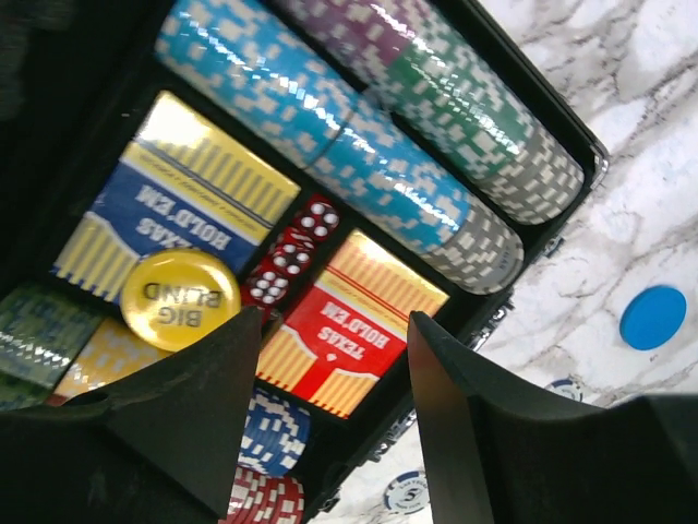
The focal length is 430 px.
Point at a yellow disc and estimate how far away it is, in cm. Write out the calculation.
Location: (180, 294)
Opposite edges: (130, 327), (223, 264)
Apparent size = sqrt((223 - 130)**2 + (327 - 264)**2) = 112 px
Physical size ~ 4.9 cm
Depth = focal length * physical size / apparent size = 430 * 4.9 / 112 = 18.8 cm
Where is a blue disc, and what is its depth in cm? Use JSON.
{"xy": [656, 313], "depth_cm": 30.1}
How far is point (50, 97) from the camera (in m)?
0.14
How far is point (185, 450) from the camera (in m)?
0.08
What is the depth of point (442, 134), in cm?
18.2
